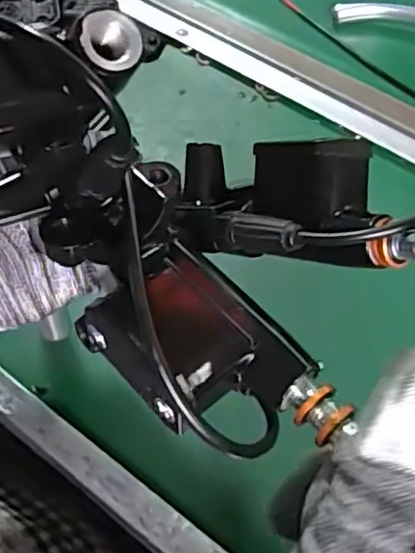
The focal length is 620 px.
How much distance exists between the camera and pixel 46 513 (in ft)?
1.285

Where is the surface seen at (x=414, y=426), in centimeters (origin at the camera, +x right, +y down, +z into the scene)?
(4.7, 3.3, 14.3)

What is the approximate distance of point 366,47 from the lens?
1.475 ft

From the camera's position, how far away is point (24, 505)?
39.2 centimetres

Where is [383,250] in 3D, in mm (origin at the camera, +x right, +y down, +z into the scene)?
(54, -9, 188)

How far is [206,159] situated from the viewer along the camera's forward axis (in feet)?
0.735

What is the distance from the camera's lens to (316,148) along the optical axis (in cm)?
19.9

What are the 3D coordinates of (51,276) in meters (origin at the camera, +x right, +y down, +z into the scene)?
(-0.060, -0.001, 0.247)

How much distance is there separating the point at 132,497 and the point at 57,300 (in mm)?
124

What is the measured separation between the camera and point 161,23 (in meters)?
0.454

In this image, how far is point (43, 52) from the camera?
14.9 centimetres

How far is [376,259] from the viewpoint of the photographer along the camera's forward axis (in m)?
0.191

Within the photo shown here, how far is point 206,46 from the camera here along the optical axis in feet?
1.461
